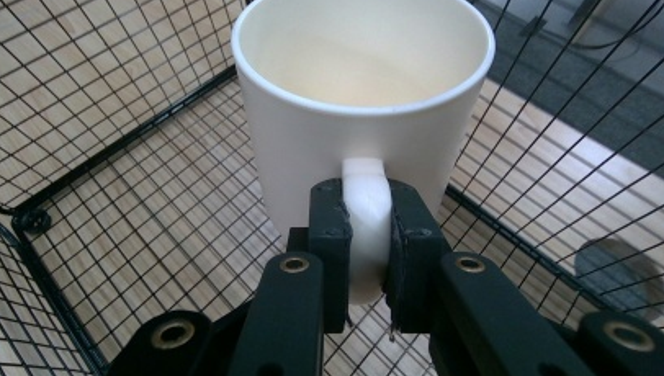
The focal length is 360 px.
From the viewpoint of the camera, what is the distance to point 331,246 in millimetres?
73

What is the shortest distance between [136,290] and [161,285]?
13 mm

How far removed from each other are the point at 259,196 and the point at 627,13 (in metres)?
1.666

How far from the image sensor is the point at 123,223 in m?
0.214

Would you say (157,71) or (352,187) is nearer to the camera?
(352,187)

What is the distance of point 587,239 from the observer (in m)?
0.211

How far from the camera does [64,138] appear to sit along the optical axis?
0.811 ft

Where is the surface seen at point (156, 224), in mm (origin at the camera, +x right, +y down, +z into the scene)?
(-106, 22, 213)

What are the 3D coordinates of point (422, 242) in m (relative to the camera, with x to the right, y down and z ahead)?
(0.018, 0.011, 0.072)

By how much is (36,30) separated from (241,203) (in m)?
0.256

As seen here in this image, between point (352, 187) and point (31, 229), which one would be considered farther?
point (31, 229)

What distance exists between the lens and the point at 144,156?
0.779ft

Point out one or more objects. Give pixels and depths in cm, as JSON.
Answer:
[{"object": "glossy white mug", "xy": [362, 97], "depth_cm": 18.9}]

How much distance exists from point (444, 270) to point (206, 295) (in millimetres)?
159

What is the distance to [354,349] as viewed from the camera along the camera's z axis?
17.9 centimetres

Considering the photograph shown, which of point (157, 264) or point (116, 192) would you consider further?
point (116, 192)

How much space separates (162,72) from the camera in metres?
0.278

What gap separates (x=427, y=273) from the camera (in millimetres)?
74
